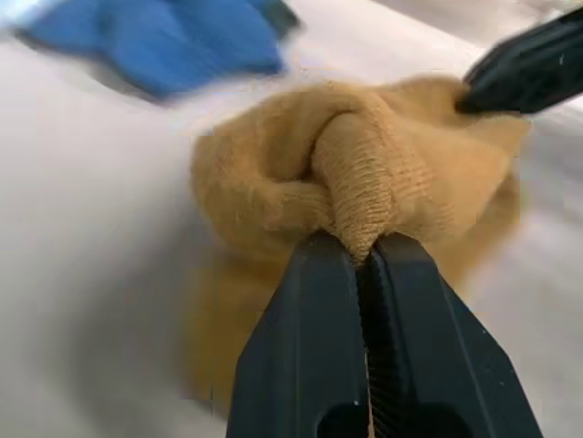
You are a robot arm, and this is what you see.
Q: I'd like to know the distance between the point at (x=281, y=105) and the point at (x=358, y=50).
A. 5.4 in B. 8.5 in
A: B. 8.5 in
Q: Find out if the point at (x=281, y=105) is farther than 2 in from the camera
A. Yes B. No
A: A. Yes
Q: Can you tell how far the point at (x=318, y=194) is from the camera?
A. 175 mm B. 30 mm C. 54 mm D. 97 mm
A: D. 97 mm
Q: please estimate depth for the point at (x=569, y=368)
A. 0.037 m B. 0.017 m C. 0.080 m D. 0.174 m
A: D. 0.174 m
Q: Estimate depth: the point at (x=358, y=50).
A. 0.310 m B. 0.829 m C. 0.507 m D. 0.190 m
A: A. 0.310 m
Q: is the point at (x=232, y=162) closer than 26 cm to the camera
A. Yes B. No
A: A. Yes
